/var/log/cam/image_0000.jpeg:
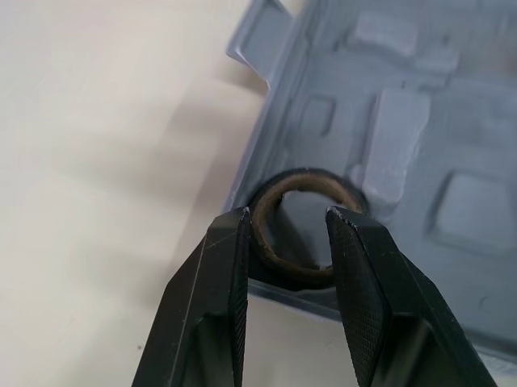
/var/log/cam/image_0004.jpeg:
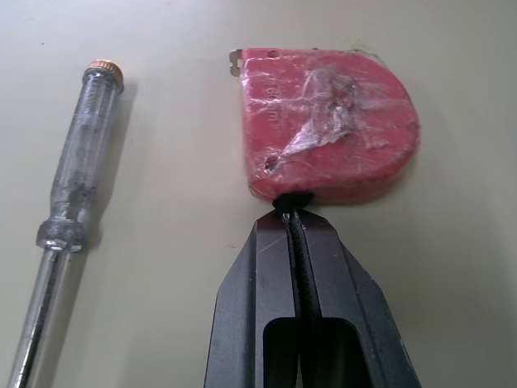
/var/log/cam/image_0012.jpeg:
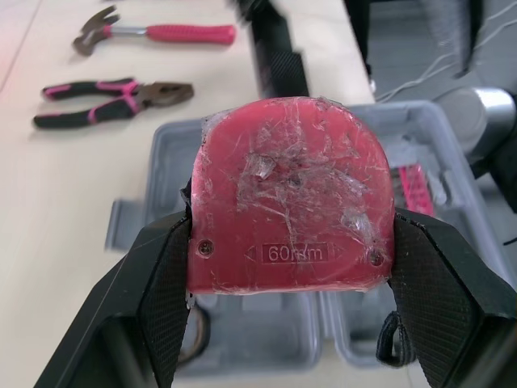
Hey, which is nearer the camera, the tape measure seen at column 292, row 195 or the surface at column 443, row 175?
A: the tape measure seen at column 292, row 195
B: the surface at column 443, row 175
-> A
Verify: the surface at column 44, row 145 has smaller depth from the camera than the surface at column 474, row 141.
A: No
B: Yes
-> B
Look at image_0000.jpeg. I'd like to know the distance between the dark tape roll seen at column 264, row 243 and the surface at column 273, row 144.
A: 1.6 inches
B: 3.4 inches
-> A
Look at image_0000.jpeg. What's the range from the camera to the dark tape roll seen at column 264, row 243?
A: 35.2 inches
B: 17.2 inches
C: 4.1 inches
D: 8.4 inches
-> C
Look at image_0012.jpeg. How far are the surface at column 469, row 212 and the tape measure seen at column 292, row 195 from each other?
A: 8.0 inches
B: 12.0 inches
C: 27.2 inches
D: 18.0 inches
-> A
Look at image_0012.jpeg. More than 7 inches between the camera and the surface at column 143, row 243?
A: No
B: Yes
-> A
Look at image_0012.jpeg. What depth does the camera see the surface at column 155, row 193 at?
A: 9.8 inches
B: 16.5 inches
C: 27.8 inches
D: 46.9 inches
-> A
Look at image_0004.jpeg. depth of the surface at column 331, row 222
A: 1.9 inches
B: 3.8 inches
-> B
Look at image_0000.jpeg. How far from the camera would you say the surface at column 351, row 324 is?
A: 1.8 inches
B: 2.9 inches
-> B
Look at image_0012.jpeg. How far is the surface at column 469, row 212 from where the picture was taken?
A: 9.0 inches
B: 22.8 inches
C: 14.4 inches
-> A
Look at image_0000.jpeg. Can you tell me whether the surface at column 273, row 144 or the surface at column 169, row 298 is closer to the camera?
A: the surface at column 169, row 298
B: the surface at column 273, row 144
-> A
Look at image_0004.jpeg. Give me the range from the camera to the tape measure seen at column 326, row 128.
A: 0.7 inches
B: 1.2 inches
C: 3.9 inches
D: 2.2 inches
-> C
